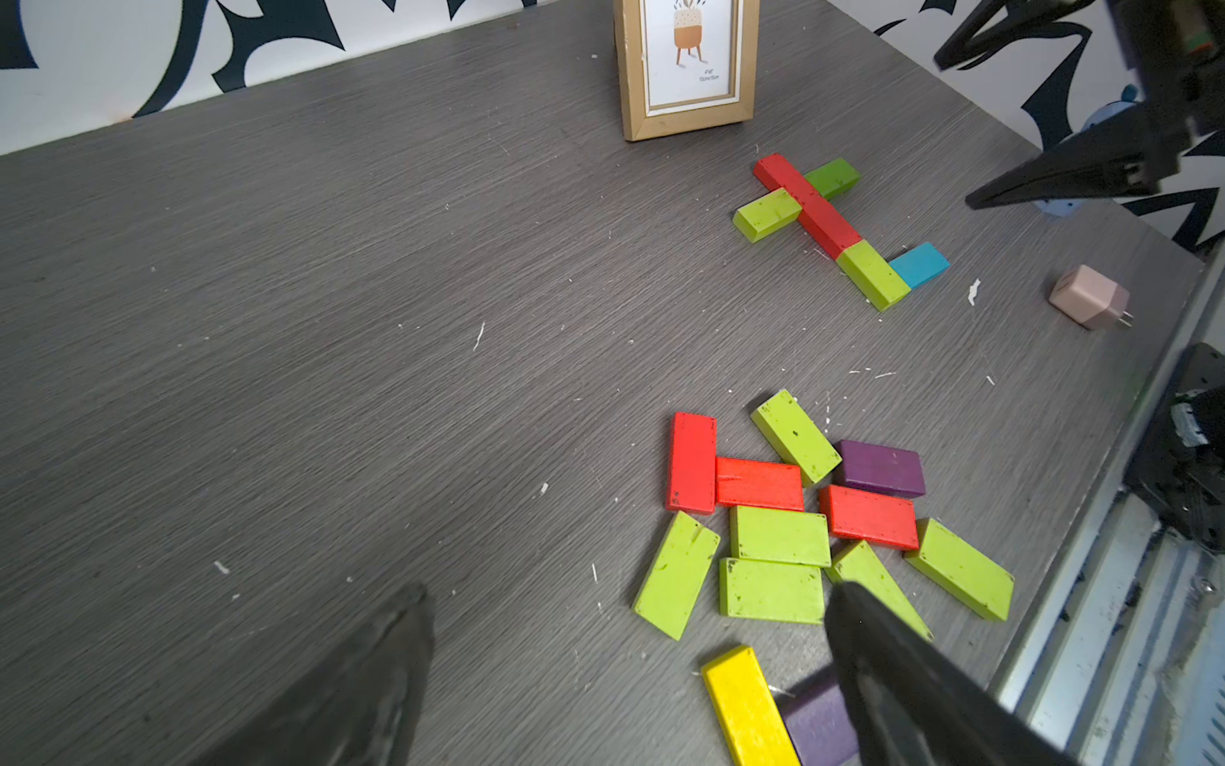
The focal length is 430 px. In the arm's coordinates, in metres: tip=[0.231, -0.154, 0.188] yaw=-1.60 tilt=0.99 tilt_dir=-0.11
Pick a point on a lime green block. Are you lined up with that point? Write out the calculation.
Lime green block: pixel (946, 556)
Going straight down, the gripper lands at: (590, 619)
Error right in the image ≈ 0.224 m
Error up in the image ≈ 0.032 m
Image right, in the arm's axes = (cos(yaw), sin(yaw)) = (cos(-1.60), sin(-1.60)) = (-0.029, -1.000)
Image up, in the arm's axes = (-sin(yaw), cos(yaw)) = (1.000, -0.029)
Move = error right × image right + error up × image up = 0.224 × (-0.029, -1.000) + 0.032 × (1.000, -0.029) = (0.026, -0.225) m
New position = tip + move = (0.231, -0.154) + (0.026, -0.225) = (0.257, -0.379) m
Distance to move = √(0.026² + (-0.225)²) = 0.226 m
Lined up (within 0.02 m)? 0.226 ≥ 0.02, so no
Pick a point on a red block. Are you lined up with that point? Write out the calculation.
Red block: pixel (691, 477)
Going straight down, the gripper lands at: (590, 619)
Error right in the image ≈ 0.061 m
Error up in the image ≈ 0.075 m
Image right, in the arm's axes = (cos(yaw), sin(yaw)) = (cos(-1.60), sin(-1.60)) = (-0.029, -1.000)
Image up, in the arm's axes = (-sin(yaw), cos(yaw)) = (1.000, -0.029)
Move = error right × image right + error up × image up = 0.061 × (-0.029, -1.000) + 0.075 × (1.000, -0.029) = (0.073, -0.063) m
New position = tip + move = (0.231, -0.154) + (0.073, -0.063) = (0.304, -0.217) m
Distance to move = √(0.073² + (-0.063)²) = 0.096 m
Lined up (within 0.02 m)? 0.096 ≥ 0.02, so no
